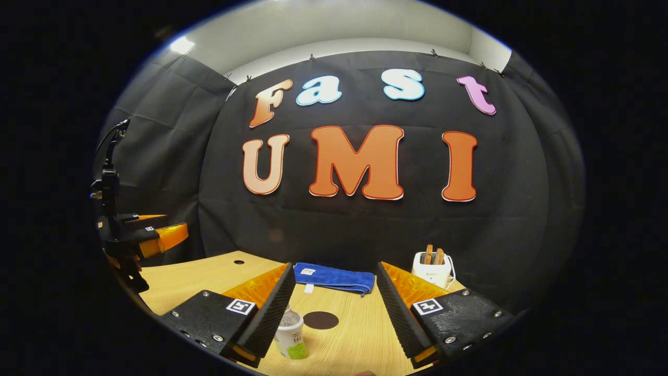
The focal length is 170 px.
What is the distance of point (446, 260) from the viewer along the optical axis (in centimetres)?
38.8

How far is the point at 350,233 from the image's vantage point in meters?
0.606

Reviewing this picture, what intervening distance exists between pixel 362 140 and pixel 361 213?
0.305 meters

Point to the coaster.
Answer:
[321, 320]

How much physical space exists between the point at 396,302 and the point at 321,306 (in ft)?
1.558

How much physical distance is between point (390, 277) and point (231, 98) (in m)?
1.406

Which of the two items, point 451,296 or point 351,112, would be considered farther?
point 351,112

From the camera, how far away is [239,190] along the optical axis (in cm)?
77.1

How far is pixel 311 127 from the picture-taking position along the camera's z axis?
656 mm

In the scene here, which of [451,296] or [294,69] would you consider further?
[294,69]

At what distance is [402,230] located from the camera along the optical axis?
0.548 m

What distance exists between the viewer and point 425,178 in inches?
20.46

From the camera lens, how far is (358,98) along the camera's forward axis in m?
0.595

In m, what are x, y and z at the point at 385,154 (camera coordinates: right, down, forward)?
(0.179, -0.151, 0.560)

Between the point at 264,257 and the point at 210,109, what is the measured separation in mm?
1207

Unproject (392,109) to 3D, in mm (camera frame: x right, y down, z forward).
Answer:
(222, -366, 552)

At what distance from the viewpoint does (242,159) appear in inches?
30.46

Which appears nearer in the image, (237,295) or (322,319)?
(237,295)
